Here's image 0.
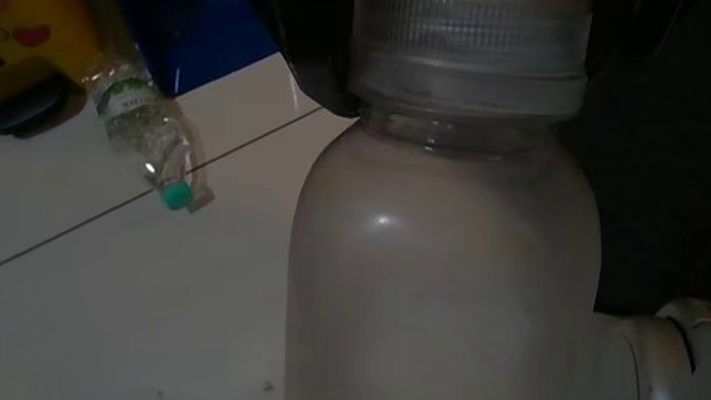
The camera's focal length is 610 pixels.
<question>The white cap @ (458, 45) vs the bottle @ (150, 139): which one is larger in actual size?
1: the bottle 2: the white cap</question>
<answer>1</answer>
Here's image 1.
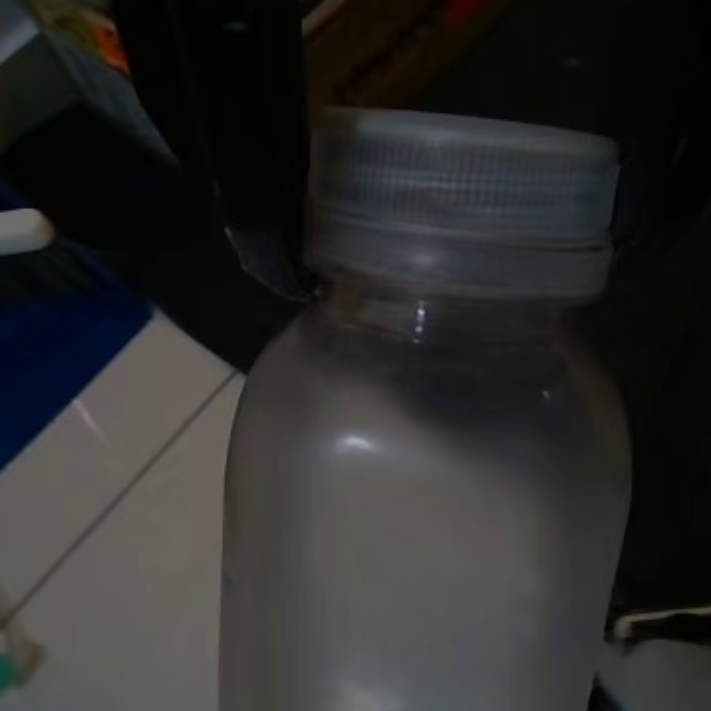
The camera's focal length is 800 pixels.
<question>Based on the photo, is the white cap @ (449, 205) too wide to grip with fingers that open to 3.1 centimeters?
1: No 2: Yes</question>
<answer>1</answer>
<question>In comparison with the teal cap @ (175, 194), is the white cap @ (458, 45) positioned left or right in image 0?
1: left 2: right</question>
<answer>2</answer>
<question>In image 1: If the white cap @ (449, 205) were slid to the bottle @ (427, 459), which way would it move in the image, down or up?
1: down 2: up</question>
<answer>1</answer>
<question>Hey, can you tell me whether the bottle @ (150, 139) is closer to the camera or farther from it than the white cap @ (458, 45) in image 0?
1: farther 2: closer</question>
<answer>1</answer>
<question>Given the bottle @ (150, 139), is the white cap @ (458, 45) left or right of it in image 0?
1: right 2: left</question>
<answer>1</answer>
